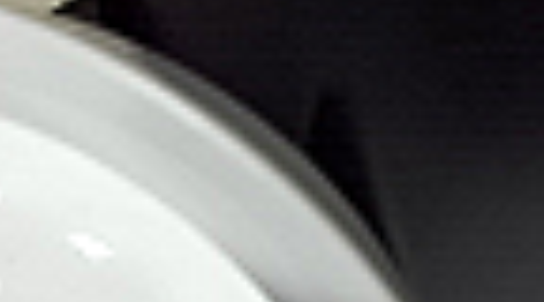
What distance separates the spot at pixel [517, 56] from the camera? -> 42.9 centimeters.
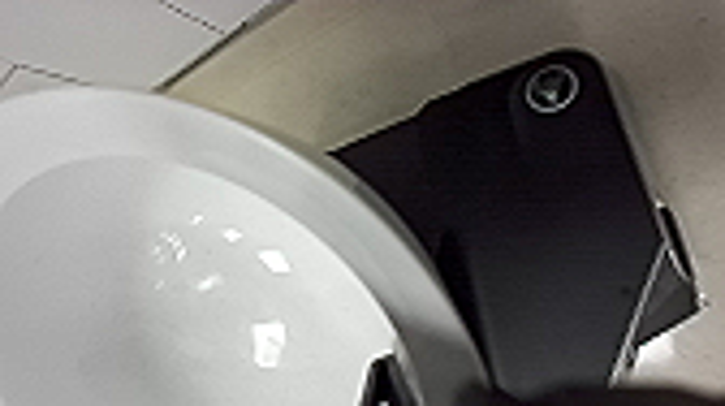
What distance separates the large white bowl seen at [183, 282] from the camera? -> 17.6 centimeters.
